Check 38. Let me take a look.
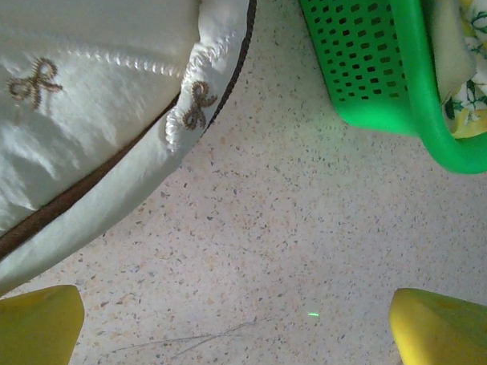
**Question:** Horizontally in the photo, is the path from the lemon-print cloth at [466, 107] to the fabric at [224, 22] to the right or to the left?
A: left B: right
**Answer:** A: left

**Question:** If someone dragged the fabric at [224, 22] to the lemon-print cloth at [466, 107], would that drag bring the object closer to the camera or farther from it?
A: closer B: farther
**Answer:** B: farther

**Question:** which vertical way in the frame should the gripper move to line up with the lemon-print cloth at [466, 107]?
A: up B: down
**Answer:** A: up

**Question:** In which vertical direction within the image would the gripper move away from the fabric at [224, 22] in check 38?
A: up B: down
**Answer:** B: down

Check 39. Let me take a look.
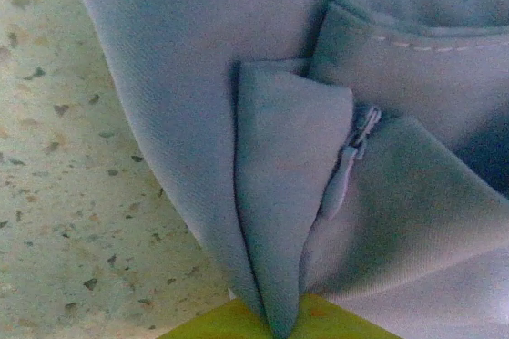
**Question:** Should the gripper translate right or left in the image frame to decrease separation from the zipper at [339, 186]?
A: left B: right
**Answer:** B: right

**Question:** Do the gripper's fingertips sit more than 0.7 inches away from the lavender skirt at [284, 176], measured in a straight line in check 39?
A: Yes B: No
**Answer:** A: Yes

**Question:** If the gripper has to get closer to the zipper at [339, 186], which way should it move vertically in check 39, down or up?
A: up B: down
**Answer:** A: up

